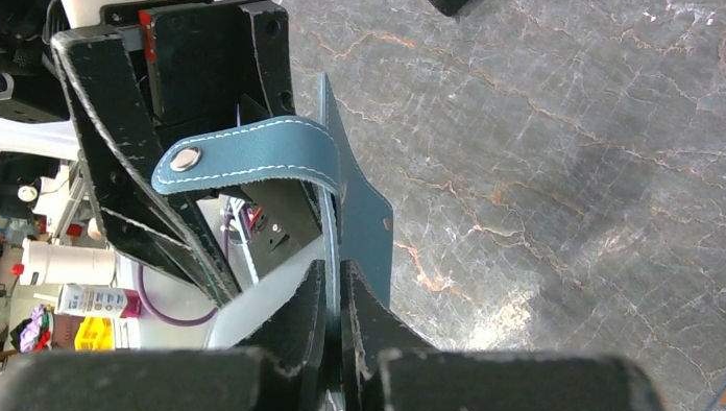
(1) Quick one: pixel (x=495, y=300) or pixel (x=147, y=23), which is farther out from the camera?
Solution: pixel (x=495, y=300)
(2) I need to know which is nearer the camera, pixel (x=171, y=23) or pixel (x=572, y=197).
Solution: pixel (x=171, y=23)
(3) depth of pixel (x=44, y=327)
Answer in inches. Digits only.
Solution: 122
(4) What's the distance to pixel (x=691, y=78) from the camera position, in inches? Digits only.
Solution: 11
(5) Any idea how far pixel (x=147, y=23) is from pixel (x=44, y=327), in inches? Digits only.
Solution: 149
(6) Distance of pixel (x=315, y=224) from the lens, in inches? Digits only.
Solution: 8
